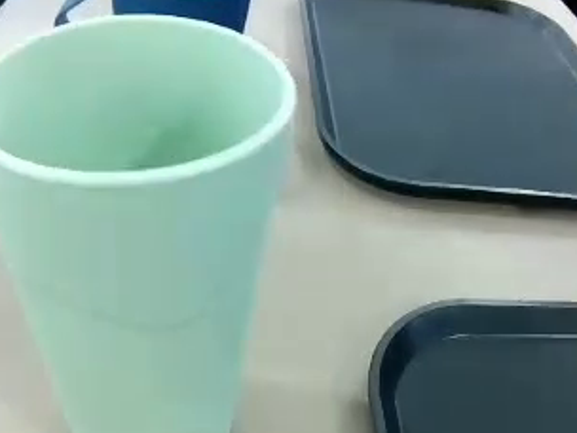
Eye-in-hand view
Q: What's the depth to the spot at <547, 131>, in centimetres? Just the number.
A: 49.6
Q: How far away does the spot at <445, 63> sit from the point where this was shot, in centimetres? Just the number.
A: 56.1
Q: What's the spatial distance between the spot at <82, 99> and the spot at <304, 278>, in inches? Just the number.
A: 6.8
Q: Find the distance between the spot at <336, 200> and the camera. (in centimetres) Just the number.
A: 40.7
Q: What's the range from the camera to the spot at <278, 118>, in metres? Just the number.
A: 0.168
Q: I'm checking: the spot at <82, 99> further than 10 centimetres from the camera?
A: yep
